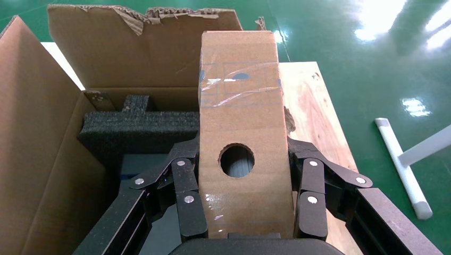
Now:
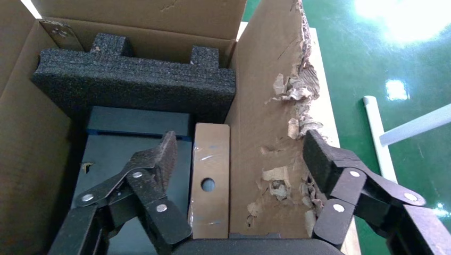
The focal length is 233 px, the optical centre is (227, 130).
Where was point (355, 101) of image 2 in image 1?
[367, 124]
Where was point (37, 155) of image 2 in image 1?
[80, 201]
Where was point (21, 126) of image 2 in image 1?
[70, 176]
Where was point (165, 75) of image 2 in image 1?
[183, 123]
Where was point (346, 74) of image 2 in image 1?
[354, 99]
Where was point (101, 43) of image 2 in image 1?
[130, 103]
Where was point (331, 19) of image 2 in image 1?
[331, 51]
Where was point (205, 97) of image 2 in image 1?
hidden
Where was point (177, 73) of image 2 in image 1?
[192, 120]
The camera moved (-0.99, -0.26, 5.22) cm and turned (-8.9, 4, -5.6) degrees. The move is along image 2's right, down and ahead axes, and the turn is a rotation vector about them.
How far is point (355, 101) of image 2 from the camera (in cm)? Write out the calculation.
Same point in image 1: (367, 124)
Lens distortion: small
With the camera's turn undone = (367, 124) rotated by (8.9, -4, 5.6) degrees = (349, 101)
Shift in x = 349 - 355 = -6 px, too small to triangulate
Depth by eye: about 150.7 cm
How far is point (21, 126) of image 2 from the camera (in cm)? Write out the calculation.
Same point in image 1: (70, 176)
Lens distortion: small
With the camera's turn undone = (70, 176) rotated by (8.9, -4, 5.6) degrees = (45, 124)
Shift in x = 45 - 21 = 24 px
Pixels from centre = 45 - 227 = -182 px
Depth = (focal length * move right - pixels from centre * move ahead) / shift = (233 * (-0.99) - (-182) * 5.22) / 24 = (-230.67 - (-950.04)) / 24 = 719.37 / 24 = 30.0 cm
